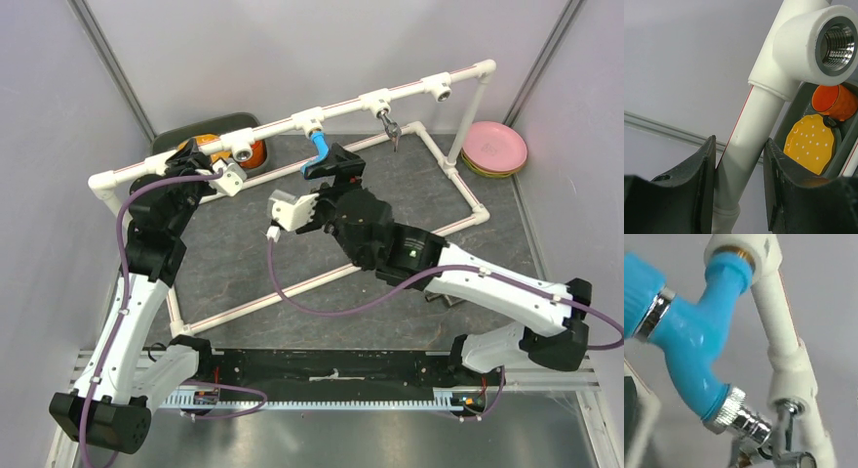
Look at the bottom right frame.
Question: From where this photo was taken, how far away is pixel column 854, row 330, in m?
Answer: 0.658 m

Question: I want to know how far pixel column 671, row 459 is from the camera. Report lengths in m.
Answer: 0.867 m

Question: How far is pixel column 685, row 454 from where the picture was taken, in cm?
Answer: 86.4 cm

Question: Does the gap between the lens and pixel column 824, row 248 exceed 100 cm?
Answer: no

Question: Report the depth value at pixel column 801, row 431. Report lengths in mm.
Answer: 414 mm

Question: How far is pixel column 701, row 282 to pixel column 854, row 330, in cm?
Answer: 27.2 cm

